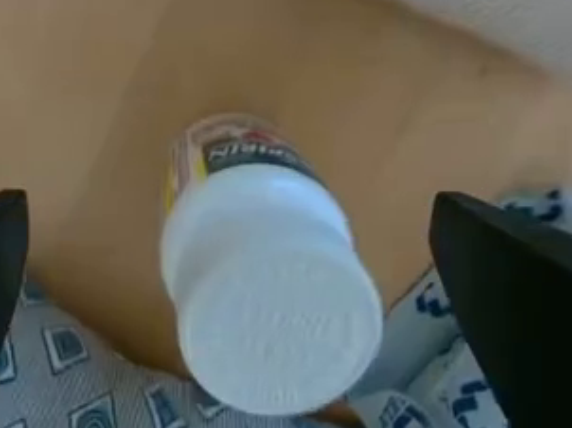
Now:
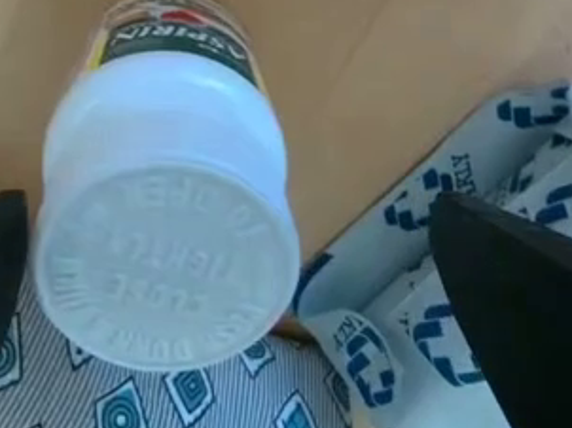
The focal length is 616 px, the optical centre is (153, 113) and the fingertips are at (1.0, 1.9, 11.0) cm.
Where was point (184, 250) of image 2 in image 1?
[298, 313]
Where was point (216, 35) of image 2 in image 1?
[287, 150]
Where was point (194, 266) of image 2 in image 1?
[303, 327]
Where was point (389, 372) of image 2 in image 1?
out of view
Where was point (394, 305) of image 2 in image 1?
[433, 385]
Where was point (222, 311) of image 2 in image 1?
[322, 363]
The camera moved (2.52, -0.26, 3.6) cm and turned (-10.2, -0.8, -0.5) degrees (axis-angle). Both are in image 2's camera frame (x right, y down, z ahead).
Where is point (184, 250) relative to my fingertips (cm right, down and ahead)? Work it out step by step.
Match in image 1: (298, 313)
Lens distortion: small
Corrected for the turn = (298, 313) rotated by (10.2, 0.8, 0.5) degrees = (300, 199)
Disparity in x = 300 - 184 = 116 px
Pixels from centre = 300 - 153 = 147 px
Depth = (focal length × move right - pixels from centre × move ahead) / disparity = (616 × 2.52 - 147 × 3.6) / 116 = (1552.32 - 529.2) / 116 = 1023.12 / 116 = 8.8 cm
Right of the camera = (x - centre x) × depth / focal length = (184 - 153) × 8.8 / 616 = 0.4 cm
Down from the camera = (y - centre y) × depth / focal length = (250 - 113) × 8.8 / 616 = 2.0 cm
From the fingertips = (right, down, depth) - fingertips = (0.4, 2.0, 8.8) - (1.0, 1.9, 11.0) = (-0.6, 0.1, -2.2) cm
Between the fingers? yes
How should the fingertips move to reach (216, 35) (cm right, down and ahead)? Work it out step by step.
Match in image 1: (287, 150)
Lens distortion: small
Corrected for the turn = (287, 150) rotated by (10.2, 0.8, 0.5) degrees = (297, 41)
Disparity in x = 297 - 216 = 81 px
Pixels from centre = 297 - 153 = 144 px
Depth = (focal length × move right - pixels from centre × move ahead) / disparity = (616 × 2.52 - 144 × 3.6) / 81 = (1552.32 - 518.4) / 81 = 1033.92 / 81 = 12.8 cm
Right of the camera = (x - centre x) × depth / focal length = (216 - 153) × 12.8 / 616 = 1.3 cm
Down from the camera = (y - centre y) × depth / focal length = (35 - 113) × 12.8 / 616 = -1.6 cm
From the fingertips = (right, down, depth) - fingertips = (1.3, -1.6, 12.8) - (1.0, 1.9, 11.0) = (0.3, -3.5, 1.8) cm
Between the fingers? no
